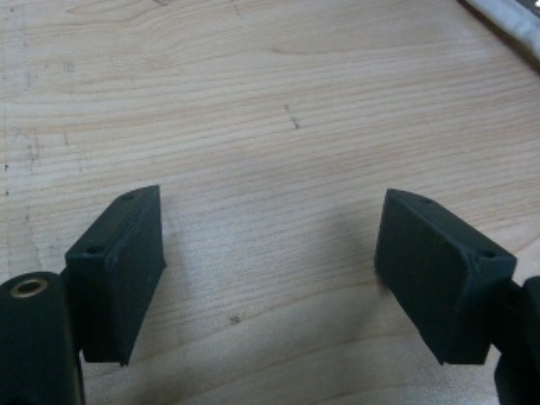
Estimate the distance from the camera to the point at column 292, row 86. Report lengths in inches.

5.6

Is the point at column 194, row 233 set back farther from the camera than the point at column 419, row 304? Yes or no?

yes

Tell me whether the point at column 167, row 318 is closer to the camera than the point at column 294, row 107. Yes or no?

yes

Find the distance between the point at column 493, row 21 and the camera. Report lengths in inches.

6.5

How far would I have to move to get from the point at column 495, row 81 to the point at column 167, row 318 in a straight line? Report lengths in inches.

5.9

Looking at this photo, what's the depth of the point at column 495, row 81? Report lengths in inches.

6.0

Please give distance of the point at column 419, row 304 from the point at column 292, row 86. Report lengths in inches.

3.7

